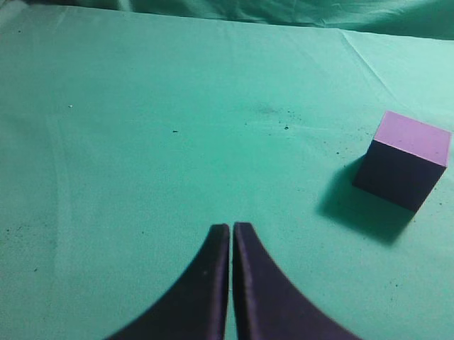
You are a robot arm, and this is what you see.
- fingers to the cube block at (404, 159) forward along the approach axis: 18.5 centimeters.
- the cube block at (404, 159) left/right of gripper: Right.
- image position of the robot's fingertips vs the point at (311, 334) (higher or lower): Higher.
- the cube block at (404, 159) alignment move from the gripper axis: Right 15.1 centimeters; down 3.8 centimeters.
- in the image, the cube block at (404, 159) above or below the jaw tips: Above.
